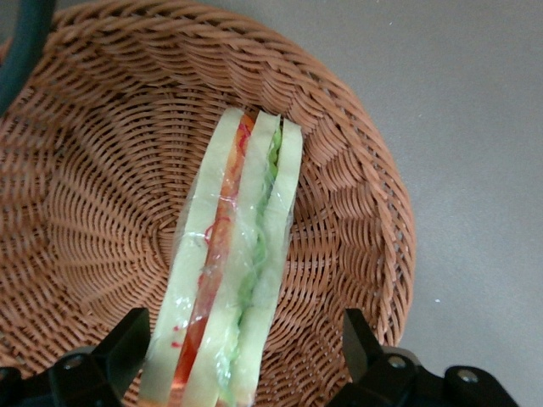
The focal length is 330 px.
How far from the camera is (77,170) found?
0.231 meters

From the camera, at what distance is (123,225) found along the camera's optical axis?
236 mm

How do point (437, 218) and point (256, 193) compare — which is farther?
point (437, 218)

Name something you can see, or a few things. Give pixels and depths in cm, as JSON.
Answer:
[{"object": "sandwich", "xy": [229, 280], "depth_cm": 13.9}]

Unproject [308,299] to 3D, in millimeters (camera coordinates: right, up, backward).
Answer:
(25, -66, -236)

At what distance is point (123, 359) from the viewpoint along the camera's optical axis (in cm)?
12.2

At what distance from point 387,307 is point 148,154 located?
7.02 inches

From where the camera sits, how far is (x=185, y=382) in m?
0.121

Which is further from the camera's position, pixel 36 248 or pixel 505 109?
pixel 36 248

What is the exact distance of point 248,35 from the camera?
0.159 meters

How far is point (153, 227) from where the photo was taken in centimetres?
23.5

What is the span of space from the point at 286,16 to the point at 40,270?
0.834 feet

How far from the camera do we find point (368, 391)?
8.5 centimetres

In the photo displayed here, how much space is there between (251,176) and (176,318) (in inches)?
2.94

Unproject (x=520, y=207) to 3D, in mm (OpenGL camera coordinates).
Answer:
(166, 0, -220)

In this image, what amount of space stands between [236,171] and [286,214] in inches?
1.30

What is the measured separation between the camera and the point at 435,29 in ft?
0.651
